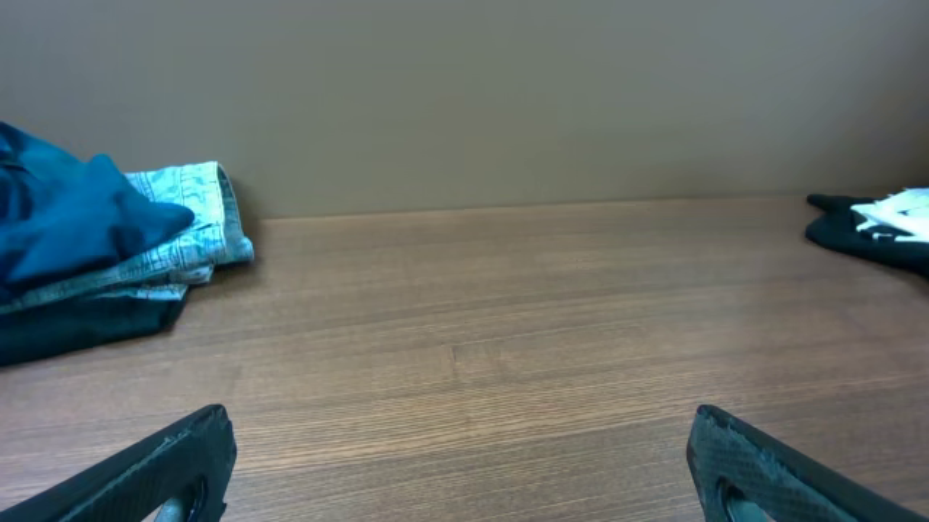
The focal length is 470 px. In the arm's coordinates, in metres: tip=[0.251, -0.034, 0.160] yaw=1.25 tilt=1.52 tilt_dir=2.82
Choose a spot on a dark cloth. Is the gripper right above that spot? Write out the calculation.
Dark cloth: at (55, 328)
Where the gripper would land: below the image
Gap right in the image ≈ -0.309 m
Gap up in the image ≈ 0.221 m
Image right, in the arm's axes = (cos(yaw), sin(yaw)) = (cos(1.25), sin(1.25)) = (0.315, 0.949)
Image up, in the arm's axes = (-sin(yaw), cos(yaw)) = (-0.949, 0.315)
Move = gap right · image right + gap up · image up = -0.309 · (0.315, 0.949) + 0.221 · (-0.949, 0.315) = (-0.307, -0.224) m
New position = tip + move = (0.251, -0.034) + (-0.307, -0.224) = (-0.056, -0.258) m
Length of the move = √((-0.307)² + (-0.224)²) = 0.380 m
Lined up (within 0.02 m)? 0.380 ≥ 0.02, so no
